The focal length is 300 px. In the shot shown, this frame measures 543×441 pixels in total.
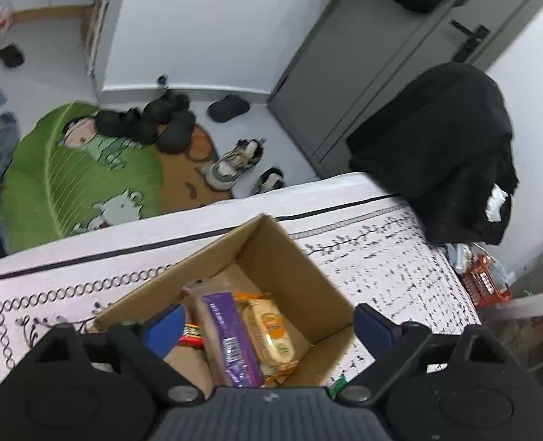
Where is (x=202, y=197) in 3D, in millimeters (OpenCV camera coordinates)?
(-228, -77, 958)

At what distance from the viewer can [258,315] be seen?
0.289 metres

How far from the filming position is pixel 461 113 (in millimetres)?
466

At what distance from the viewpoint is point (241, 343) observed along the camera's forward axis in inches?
9.99

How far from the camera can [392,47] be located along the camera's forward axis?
964 mm

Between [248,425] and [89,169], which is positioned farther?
[89,169]

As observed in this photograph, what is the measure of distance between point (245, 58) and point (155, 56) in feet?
1.384

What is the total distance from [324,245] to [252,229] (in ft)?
0.559

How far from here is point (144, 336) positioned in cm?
9.0

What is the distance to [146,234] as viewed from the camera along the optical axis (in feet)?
1.009

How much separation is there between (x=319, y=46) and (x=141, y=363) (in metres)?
1.467

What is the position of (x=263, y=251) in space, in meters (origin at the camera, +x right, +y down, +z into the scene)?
(-0.008, 0.033, 0.311)

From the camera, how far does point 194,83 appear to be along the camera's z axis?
1189 millimetres

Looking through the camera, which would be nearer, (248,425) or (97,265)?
(248,425)

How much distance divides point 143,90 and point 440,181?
1.096 m

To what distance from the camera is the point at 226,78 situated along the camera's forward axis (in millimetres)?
1259

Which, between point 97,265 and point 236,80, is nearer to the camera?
point 97,265

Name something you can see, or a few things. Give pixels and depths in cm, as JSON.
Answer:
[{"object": "open cardboard box", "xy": [293, 262], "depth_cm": 29.3}, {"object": "green leaf rug", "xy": [75, 179], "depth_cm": 74.9}, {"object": "red bar", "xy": [192, 334], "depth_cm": 25.5}, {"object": "purple packet", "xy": [229, 333], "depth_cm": 25.3}, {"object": "yellow-orange biscuit pack", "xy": [271, 335], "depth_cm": 27.8}]
